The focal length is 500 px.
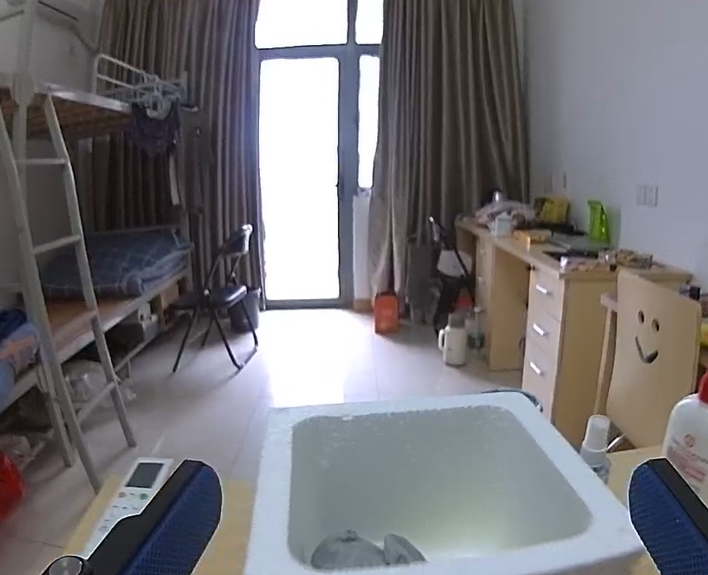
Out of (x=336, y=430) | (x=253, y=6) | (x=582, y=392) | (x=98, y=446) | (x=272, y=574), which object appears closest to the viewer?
(x=272, y=574)

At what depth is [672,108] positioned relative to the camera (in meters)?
1.615

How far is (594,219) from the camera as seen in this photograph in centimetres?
227.5

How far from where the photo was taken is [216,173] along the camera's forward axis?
3.465 metres

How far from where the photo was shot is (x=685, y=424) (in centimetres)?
32.9

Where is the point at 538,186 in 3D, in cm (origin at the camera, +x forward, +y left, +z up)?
(325.5, -127.3, 72.6)

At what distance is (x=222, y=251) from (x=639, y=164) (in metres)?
2.189

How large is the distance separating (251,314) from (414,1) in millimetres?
2538

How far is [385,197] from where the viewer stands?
354.4 cm

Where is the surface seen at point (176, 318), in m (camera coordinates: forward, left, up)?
(3.280, 1.233, -0.196)

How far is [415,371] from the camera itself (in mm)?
2666

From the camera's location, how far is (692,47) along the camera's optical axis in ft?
4.645

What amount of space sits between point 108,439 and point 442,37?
330.7 cm

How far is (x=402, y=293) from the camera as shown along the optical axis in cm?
345.9

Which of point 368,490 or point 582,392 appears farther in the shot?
point 582,392

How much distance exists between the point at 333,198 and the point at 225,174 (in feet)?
2.753

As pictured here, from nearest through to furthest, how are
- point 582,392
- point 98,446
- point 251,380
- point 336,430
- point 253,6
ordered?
point 336,430, point 582,392, point 98,446, point 251,380, point 253,6

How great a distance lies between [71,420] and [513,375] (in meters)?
2.101

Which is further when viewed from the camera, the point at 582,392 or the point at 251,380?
the point at 251,380

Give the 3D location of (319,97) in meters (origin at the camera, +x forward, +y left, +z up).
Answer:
(3.581, 0.289, 1.440)

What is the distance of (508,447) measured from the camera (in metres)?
0.303

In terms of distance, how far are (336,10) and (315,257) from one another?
1.964m

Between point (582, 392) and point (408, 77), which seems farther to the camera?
point (408, 77)
